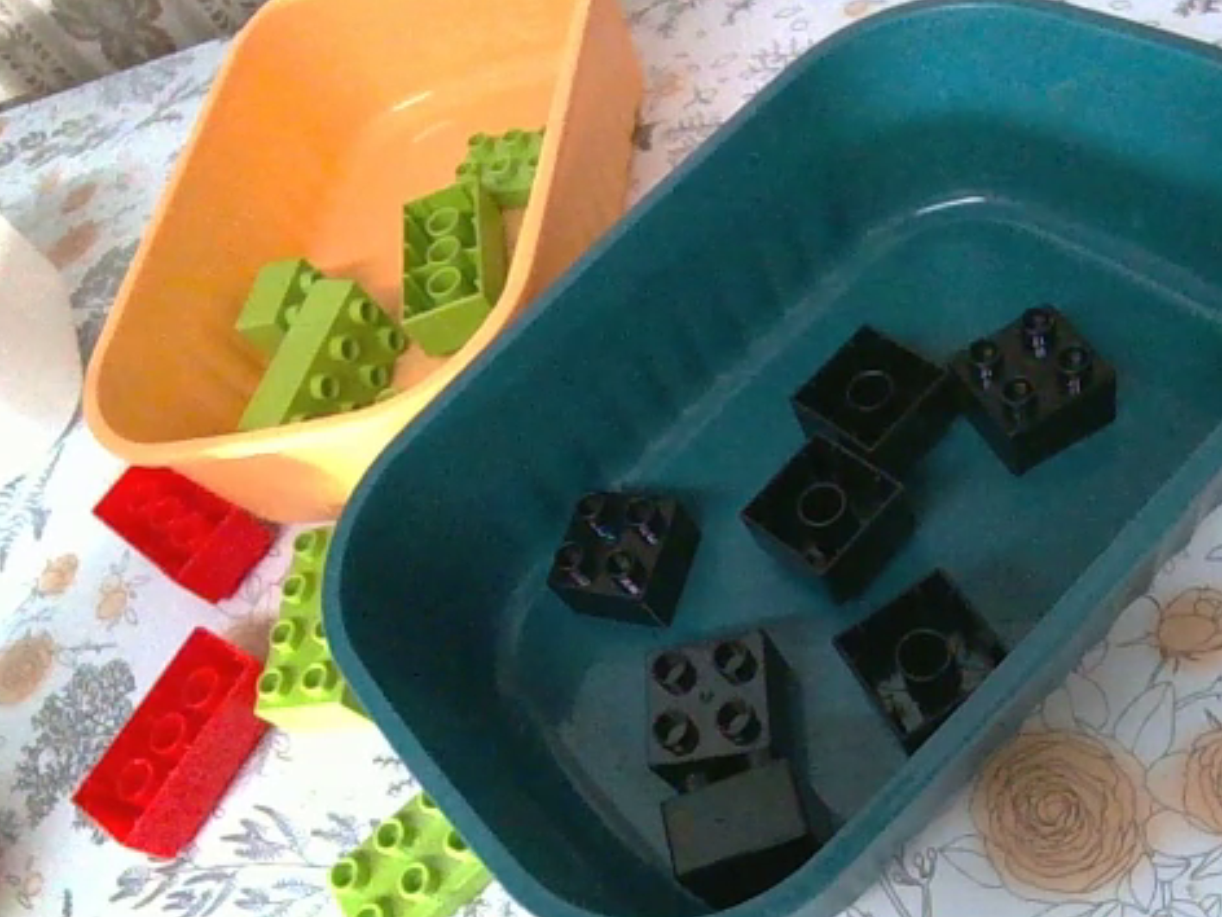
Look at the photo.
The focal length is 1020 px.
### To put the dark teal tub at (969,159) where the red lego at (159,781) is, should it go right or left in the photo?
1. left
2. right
1

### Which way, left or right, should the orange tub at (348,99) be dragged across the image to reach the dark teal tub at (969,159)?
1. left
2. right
2

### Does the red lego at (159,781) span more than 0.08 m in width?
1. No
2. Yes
1

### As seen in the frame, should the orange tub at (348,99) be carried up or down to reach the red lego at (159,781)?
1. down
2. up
1

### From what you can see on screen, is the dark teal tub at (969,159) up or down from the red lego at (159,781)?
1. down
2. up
2

